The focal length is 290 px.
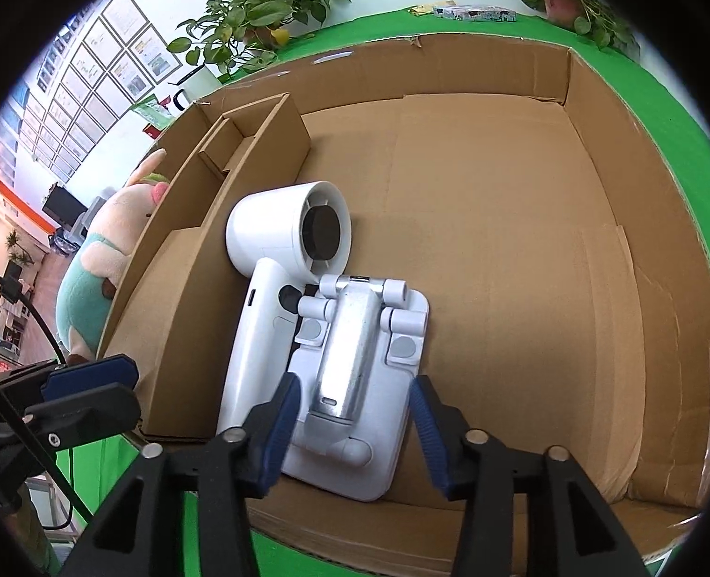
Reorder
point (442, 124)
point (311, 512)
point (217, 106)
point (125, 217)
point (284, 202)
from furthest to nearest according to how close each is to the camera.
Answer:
point (217, 106)
point (442, 124)
point (125, 217)
point (284, 202)
point (311, 512)

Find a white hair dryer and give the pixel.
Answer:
[277, 280]

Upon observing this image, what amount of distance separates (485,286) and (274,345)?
0.11 metres

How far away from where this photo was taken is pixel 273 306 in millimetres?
135

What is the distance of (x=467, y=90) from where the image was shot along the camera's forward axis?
8.77 inches

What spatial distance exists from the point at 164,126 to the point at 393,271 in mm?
547

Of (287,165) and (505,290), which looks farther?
(287,165)

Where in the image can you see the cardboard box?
[493, 75]

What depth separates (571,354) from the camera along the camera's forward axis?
11.3cm

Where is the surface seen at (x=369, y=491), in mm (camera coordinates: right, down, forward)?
(7, 92, 107)

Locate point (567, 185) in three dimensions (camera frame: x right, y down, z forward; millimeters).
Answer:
(149, -75, 152)

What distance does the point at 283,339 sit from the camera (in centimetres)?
13.8

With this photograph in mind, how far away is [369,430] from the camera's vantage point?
117mm

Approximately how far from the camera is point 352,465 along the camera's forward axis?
0.11 m

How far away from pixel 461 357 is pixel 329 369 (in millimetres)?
64

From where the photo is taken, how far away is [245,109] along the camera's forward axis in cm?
21.3

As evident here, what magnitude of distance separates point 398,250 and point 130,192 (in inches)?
8.20

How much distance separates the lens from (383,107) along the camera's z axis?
25.0cm

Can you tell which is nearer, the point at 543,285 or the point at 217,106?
the point at 543,285
